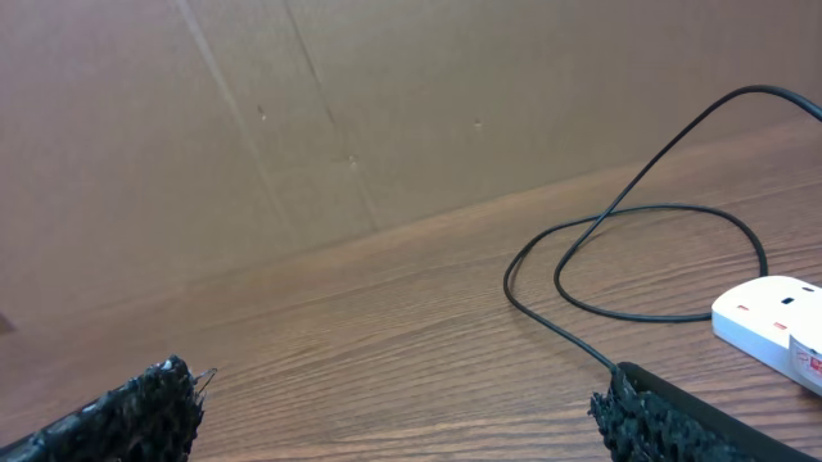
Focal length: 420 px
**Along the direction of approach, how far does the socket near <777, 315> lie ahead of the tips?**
Close to 14.4 cm.

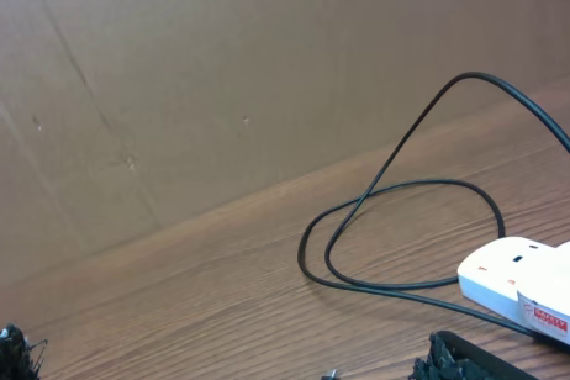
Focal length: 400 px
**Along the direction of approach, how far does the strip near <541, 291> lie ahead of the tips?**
Close to 11.8 cm.

